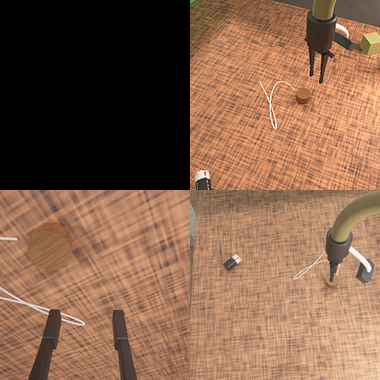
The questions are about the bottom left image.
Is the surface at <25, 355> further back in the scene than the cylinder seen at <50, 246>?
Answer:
yep
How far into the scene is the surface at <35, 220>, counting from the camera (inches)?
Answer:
7.3 in
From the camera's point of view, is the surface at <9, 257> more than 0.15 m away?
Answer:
yep
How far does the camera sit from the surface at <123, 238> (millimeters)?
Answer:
201 mm
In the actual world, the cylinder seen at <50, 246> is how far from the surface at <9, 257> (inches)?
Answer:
2.6 in
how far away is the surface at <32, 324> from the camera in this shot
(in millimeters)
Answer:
273 mm
